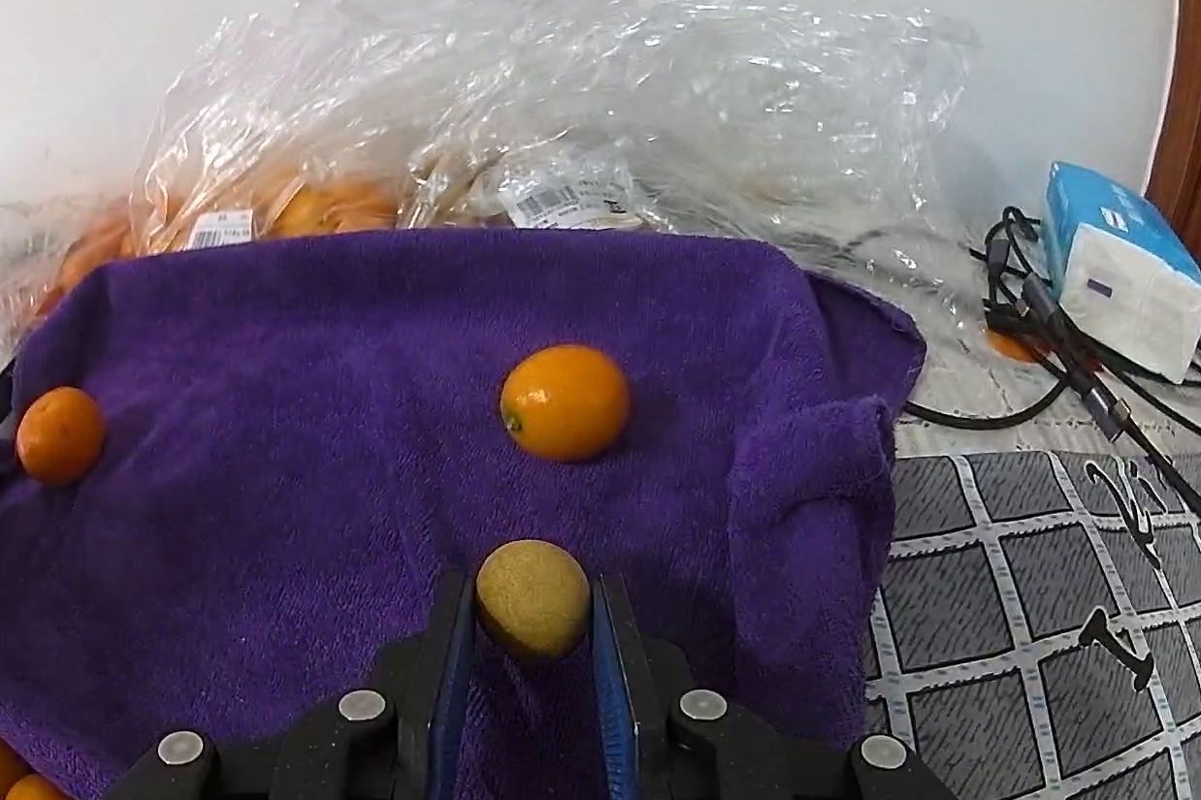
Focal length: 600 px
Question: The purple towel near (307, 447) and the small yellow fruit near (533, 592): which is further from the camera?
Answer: The purple towel.

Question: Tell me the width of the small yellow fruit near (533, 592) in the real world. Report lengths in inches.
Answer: Roughly 0.8 inches.

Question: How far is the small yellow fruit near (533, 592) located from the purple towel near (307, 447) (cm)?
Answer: Roughly 11.0 centimeters.

